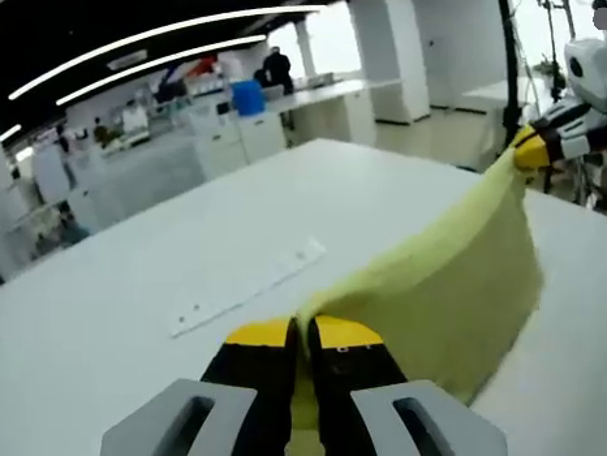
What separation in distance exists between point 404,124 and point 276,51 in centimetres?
249.2

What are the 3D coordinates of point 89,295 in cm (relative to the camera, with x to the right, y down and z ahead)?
(-48.0, 16.7, 47.3)

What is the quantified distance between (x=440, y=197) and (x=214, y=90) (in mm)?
6108

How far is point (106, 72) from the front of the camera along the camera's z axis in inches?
169.99

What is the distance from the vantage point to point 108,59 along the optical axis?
13.027 ft

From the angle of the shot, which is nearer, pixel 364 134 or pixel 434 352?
pixel 434 352

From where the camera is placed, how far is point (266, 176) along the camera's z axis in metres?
0.865

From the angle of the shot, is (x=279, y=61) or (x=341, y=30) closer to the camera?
(x=279, y=61)

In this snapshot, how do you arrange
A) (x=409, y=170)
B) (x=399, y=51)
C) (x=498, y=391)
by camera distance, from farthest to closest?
(x=399, y=51), (x=409, y=170), (x=498, y=391)

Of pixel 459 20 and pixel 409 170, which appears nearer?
pixel 409 170

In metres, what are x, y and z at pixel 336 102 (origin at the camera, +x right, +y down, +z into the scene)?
(0.366, -1.354, 2.765)

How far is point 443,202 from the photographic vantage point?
0.526 meters

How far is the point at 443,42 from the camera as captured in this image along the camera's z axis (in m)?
3.439

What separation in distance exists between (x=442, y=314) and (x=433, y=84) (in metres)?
5.169

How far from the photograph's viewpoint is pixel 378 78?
150.46 inches

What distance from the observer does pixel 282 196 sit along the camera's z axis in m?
0.712

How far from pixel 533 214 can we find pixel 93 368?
0.839 m

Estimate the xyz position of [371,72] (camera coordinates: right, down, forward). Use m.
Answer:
(1.125, -2.490, 3.867)

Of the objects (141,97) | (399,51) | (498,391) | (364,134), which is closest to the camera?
(498,391)

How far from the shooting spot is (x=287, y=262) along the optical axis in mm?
476

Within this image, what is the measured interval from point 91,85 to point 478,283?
23.050 ft

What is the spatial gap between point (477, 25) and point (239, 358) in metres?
5.015

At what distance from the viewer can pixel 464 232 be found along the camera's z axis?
0.556 feet
